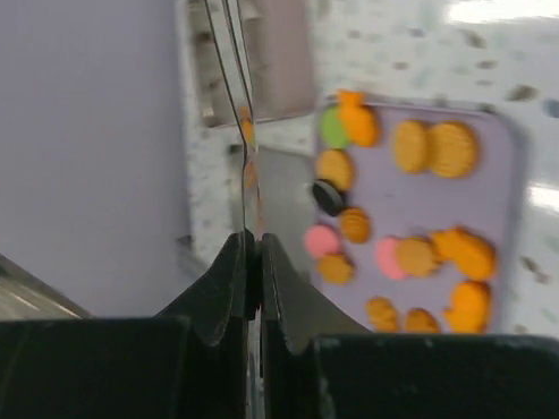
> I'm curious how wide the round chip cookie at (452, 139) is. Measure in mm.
37 mm
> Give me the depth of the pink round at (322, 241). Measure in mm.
515 mm
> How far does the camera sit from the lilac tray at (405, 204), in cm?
42.5 cm
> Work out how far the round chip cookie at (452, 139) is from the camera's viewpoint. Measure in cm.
36.0 cm
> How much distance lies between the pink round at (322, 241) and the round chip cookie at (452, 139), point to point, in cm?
20.4 cm
